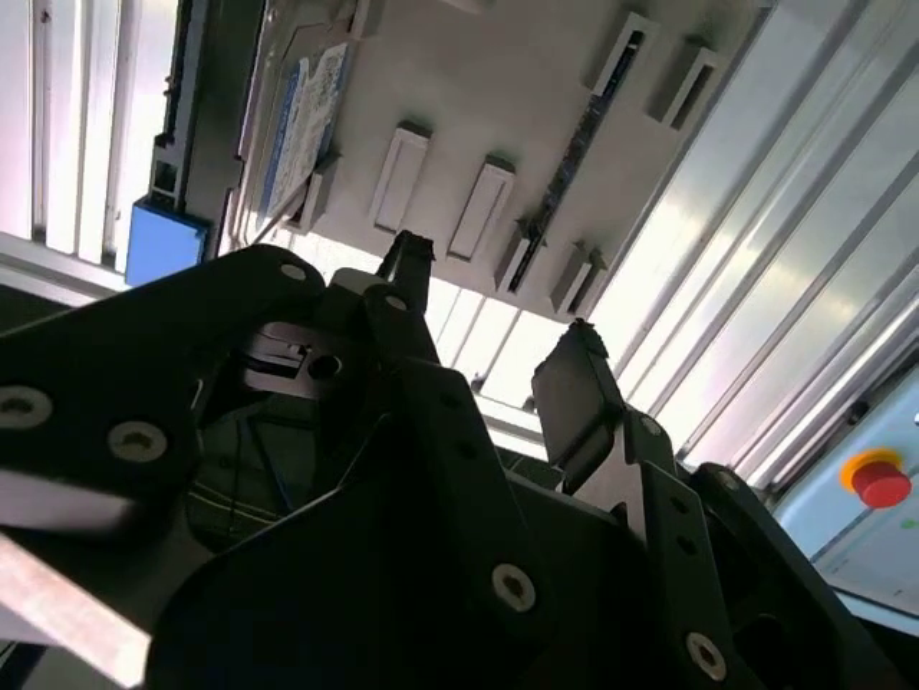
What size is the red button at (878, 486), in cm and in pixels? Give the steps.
Real span: about 2.7 cm
Edge pixels: (860, 498), (900, 472)
Span in pixels = sqrt((900 - 860)^2 + (498 - 472)^2) = 48 px
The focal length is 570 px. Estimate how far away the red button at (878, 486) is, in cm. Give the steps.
Distance from the camera = focal length * real span / span in pixels = 570 * 2.7 / 48 = 32.1 cm
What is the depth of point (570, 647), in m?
0.068
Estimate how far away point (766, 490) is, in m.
0.419
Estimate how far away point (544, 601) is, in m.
0.063
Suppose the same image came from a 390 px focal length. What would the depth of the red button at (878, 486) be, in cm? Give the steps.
Distance from the camera = focal length * real span / span in pixels = 390 * 2.7 / 48 = 21.9 cm
